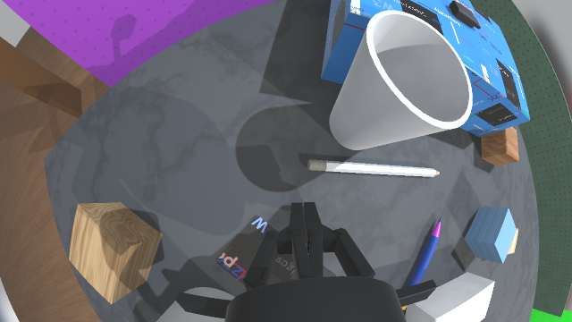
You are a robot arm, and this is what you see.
The distance from the pencil at (369, 168) to the plug at (463, 14) is 16.7 centimetres.
From where the picture was taken, the plug at (463, 14) is about 9.6 centimetres away.
Of the box at (462, 38) and the pen at (425, 257), the one with the larger depth is the pen.
The picture puts the pencil at (369, 168) at a depth of 15.8 centimetres.
